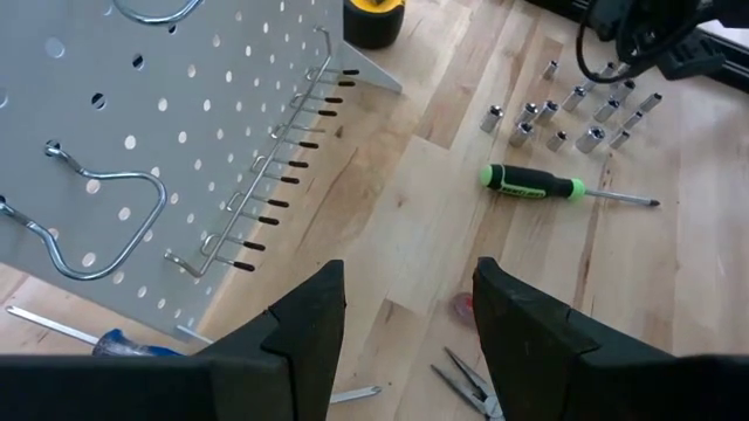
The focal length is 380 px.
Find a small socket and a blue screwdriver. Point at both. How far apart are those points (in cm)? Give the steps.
Small socket: pixel (578, 94), depth ≈ 46.8 cm
Blue screwdriver: pixel (112, 345), depth ≈ 28.0 cm
Gap across the image ≈ 51.2 cm
Depth gap = 46.8 − 28.0 = 18.8 cm
Straight-line distance = √(gap across the image² + depth gap²) = √(51.2² + 18.8²) = 54.5 cm
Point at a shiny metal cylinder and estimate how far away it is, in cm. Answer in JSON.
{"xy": [593, 136], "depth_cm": 42.5}
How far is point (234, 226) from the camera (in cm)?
28.3
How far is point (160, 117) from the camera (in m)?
0.184
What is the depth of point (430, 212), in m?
0.379
